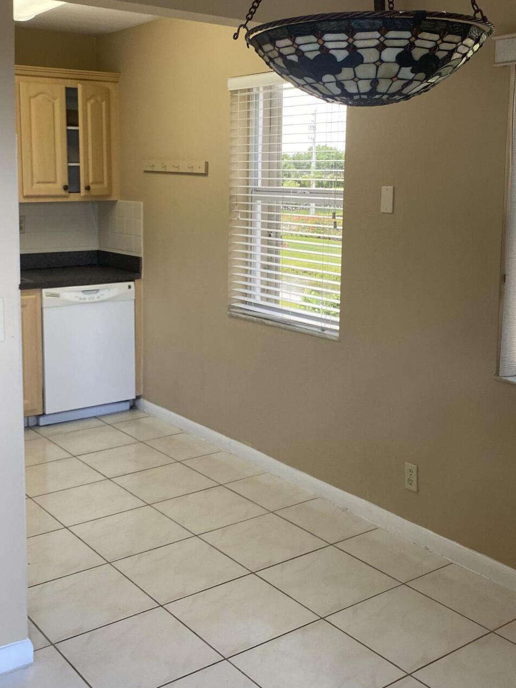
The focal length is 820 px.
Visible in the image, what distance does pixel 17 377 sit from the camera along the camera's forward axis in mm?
2591

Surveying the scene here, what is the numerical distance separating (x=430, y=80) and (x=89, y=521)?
116 inches

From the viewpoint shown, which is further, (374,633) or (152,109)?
(152,109)

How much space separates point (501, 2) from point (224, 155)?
5.96ft

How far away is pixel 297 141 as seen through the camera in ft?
13.0

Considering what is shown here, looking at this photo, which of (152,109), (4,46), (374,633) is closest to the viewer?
(4,46)

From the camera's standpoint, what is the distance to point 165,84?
4.79m

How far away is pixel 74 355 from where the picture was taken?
501 cm

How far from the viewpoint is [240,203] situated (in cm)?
436

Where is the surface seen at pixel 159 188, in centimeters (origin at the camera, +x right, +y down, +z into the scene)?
(-60, -95, 496)

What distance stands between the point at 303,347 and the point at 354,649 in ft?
5.10

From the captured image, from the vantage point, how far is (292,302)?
4110 mm

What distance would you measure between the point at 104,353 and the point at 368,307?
6.88ft

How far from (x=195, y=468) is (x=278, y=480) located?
0.46 meters

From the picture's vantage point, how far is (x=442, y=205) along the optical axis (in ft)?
10.6

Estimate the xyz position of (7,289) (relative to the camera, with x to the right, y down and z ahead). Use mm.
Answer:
(-765, -169, 2518)

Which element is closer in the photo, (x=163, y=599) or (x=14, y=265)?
(x=14, y=265)

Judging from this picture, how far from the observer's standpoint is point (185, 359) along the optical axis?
192 inches

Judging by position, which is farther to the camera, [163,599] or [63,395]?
[63,395]

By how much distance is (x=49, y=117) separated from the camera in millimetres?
5020

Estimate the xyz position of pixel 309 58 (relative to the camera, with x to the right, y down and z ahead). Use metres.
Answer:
(0.08, -0.42, 1.18)

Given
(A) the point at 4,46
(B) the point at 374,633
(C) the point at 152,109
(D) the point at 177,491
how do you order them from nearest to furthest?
(A) the point at 4,46 < (B) the point at 374,633 < (D) the point at 177,491 < (C) the point at 152,109

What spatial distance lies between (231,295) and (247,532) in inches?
53.1
